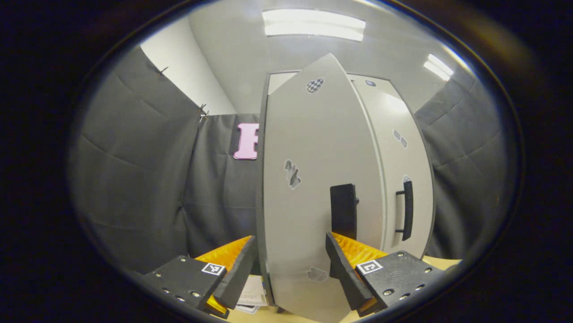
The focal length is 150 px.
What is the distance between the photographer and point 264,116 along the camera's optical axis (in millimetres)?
432

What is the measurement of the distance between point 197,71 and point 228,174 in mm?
1969

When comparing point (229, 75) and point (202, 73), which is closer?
point (202, 73)

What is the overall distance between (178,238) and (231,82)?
2.819 metres

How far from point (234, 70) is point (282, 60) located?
86.3cm

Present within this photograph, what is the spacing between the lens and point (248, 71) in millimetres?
1938

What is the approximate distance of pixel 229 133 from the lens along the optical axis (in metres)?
1.152

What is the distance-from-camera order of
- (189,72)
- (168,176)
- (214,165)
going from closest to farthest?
(168,176) < (214,165) < (189,72)

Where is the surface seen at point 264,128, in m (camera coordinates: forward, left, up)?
(0.421, 0.065, 0.121)

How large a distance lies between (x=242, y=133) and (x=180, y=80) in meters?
1.284

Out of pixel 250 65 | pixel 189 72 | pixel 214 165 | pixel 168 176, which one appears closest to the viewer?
pixel 168 176

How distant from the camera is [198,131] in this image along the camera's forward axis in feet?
3.597

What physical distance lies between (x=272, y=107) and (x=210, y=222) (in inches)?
35.14

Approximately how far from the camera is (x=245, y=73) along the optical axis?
1975mm

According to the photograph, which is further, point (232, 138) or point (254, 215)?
point (232, 138)

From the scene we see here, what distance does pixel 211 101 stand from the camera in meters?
1.932

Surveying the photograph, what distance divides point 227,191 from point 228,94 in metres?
2.558

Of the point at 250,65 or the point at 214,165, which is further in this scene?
the point at 250,65

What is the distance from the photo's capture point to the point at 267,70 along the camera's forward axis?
6.321 feet

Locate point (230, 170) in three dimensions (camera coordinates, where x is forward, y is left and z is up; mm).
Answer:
(1004, 413, -51)

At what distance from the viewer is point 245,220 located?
852 millimetres

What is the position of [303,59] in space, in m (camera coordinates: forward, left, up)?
(1.651, -0.266, 1.829)

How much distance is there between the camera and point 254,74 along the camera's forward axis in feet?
6.614
